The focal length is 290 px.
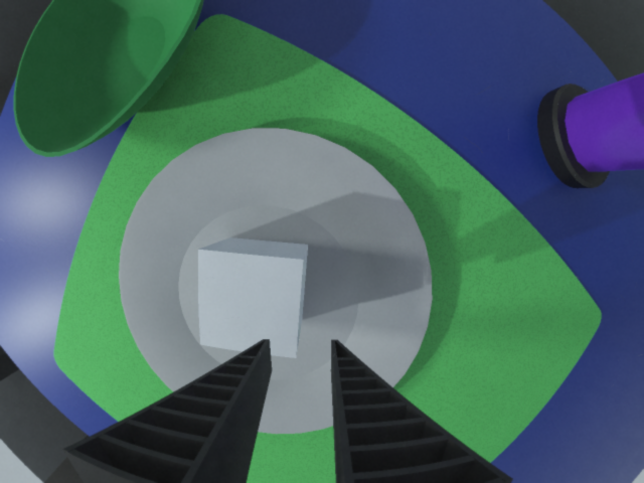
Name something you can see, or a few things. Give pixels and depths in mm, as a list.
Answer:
- cube [252,294]: 132 mm
- plate [281,204]: 176 mm
- bowl [96,67]: 161 mm

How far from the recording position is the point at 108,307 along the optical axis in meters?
0.19

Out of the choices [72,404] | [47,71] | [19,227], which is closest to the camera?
[47,71]

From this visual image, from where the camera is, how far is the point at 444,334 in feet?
0.63

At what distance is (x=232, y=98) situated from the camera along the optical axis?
17.2 centimetres

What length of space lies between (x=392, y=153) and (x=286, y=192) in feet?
0.24

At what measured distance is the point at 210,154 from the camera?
0.535 ft

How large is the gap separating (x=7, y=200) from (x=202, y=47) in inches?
10.87

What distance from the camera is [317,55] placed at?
17.0 cm

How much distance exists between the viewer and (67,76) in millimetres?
151

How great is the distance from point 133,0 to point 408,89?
0.24 meters

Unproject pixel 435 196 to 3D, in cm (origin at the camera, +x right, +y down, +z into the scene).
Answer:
(7.5, -3.0, 18.0)

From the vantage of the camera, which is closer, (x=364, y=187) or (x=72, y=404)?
(x=364, y=187)

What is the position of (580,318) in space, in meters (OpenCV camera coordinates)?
(0.250, 0.075, 0.194)

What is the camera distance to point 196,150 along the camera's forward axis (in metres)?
0.16

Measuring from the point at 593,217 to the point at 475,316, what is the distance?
0.519 feet

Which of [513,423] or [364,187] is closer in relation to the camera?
[364,187]

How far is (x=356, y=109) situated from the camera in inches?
6.82
